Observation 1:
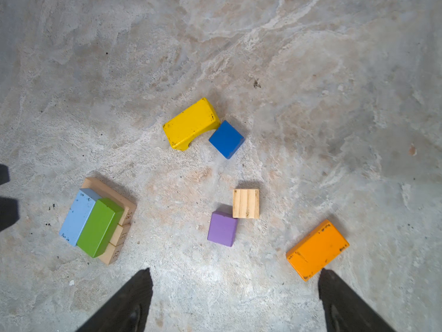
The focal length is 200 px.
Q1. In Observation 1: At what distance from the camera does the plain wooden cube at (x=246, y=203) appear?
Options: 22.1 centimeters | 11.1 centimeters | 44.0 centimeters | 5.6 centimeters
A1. 22.1 centimeters

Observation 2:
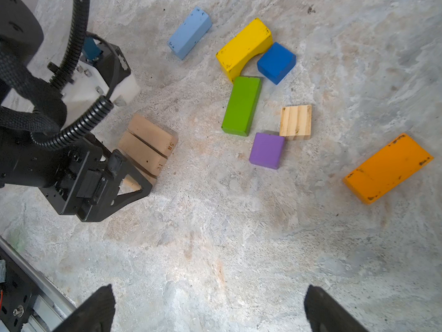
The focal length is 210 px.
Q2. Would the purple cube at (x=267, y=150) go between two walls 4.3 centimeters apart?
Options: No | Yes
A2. Yes

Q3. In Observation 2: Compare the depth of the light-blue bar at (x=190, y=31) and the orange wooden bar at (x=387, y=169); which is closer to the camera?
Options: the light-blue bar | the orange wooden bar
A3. the orange wooden bar

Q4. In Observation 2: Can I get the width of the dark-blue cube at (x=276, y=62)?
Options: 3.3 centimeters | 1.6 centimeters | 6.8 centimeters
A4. 3.3 centimeters

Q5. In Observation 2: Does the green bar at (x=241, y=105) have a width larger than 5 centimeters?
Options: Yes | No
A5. No

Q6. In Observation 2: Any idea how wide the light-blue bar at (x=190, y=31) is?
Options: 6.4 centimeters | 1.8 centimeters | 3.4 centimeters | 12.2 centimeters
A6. 3.4 centimeters

